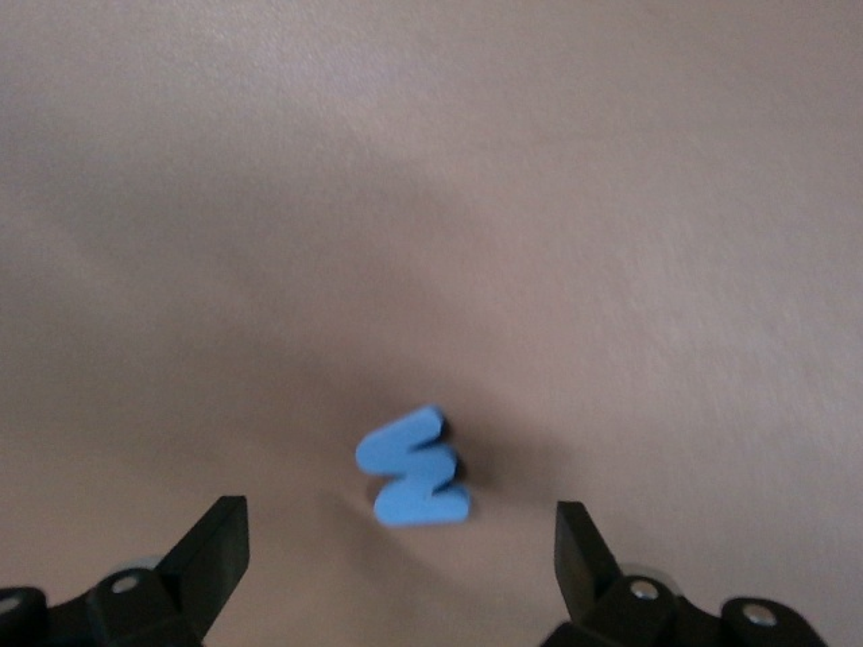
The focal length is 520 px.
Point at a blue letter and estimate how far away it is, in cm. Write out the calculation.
Position in the image: (414, 468)
Opposite edges: (395, 423), (428, 524)
Size in pixels = √((428 - 395)² + (524 - 423)²) = 106 px
Physical size ≈ 3.6 cm
Distance = focal length × physical size / size in pixels = 520 × 3.6 / 106 = 17.7 cm
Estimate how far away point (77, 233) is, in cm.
18.4
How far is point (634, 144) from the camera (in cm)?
15.8
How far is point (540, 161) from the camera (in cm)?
16.2
